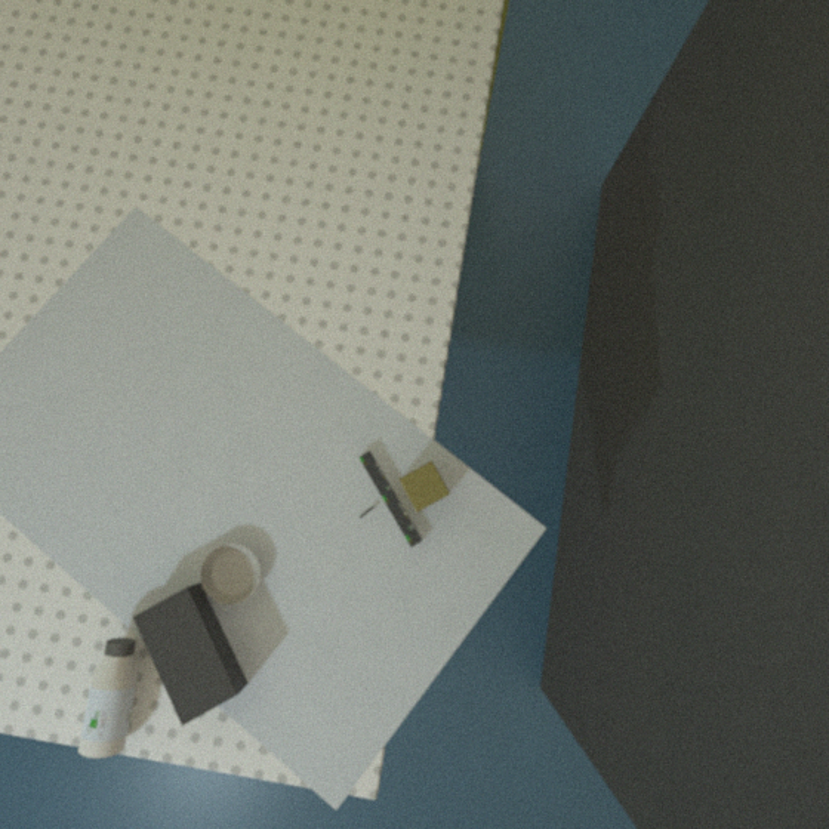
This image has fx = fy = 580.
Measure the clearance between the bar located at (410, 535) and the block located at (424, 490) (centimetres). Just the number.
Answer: 1.0
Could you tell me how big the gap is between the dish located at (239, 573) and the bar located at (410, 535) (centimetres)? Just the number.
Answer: 15.5
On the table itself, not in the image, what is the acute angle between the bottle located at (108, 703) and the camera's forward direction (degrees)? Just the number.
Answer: 7
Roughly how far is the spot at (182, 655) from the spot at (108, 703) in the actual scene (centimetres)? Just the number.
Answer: 8.7
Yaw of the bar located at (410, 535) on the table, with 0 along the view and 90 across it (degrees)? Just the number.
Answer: 31
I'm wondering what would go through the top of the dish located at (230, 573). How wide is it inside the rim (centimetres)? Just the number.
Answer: 6.5
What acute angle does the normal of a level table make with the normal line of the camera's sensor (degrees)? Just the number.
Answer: 9
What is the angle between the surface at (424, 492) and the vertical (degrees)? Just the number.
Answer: 90
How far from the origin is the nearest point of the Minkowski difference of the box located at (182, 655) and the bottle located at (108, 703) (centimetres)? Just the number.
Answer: 1.7
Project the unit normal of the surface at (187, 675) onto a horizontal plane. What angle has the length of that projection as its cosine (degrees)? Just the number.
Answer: 90
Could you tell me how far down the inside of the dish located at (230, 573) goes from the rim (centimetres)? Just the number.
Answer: 1.0
